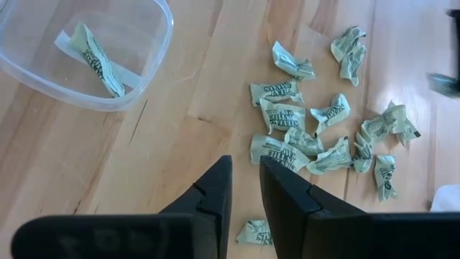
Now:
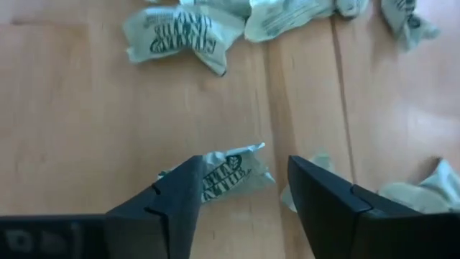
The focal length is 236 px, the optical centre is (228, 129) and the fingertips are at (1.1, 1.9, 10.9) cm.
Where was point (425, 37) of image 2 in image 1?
[391, 196]
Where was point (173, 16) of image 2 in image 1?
[280, 149]
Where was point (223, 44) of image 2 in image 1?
[296, 168]
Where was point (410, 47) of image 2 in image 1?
[383, 199]
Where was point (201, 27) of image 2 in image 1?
[291, 159]
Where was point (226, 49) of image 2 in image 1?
[297, 171]
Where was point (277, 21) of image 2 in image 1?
[324, 163]
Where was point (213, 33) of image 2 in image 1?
[295, 163]
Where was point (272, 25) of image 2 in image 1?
[321, 164]
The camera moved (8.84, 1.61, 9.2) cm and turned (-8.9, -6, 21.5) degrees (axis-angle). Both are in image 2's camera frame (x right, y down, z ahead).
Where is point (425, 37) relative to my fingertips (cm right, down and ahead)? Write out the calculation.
Same point in image 1: (391, 196)
Lens distortion: small
With the camera's turn undone = (391, 196) rotated by (8.9, 6, -21.5) degrees = (436, 90)
Disparity in y = 90 - 37 = 53 px
Pixels from centre = 90 - 129 = -39 px
Depth = (focal length · move down - pixels from centre · move ahead) / disparity = (236 · 1.61 - (-39) · 9.2) / 53 = (379.96 - (-358.8)) / 53 = 738.76 / 53 = 13.9 cm
Right of the camera ≈ 11.8 cm
Down from the camera ≈ -5.5 cm
From the fingertips = (right, down, depth) - fingertips = (11.8, -5.5, 13.9) - (1.1, 1.9, 10.9) = (10.7, -7.4, 3.0) cm
Would closing now pinch that exact spot? no
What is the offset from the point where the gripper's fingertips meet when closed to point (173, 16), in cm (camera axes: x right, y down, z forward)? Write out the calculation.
Same point in image 1: (280, 149)
Lens distortion: small
With the camera's turn undone = (280, 149) rotated by (8.9, 6, -21.5) degrees = (303, 87)
Disparity in x = 303 - 173 = 130 px
Pixels from centre = 303 - 228 = 75 px
Depth = (focal length · move right - pixels from centre · move ahead) / disparity = (236 · 8.84 - 75 · 9.2) / 130 = (2086.24 - 690) / 130 = 1396.24 / 130 = 10.7 cm
Right of the camera = (x - centre x) · depth / focal length = (173 - 228) · 10.7 / 236 = -2.5 cm
Down from the camera = (y - centre y) · depth / focal length = (16 - 129) · 10.7 / 236 = -5.1 cm
From the fingertips = (right, down, depth) - fingertips = (-2.5, -5.1, 10.7) - (1.1, 1.9, 10.9) = (-3.6, -7.0, -0.2) cm
Would closing now pinch that exact spot? no
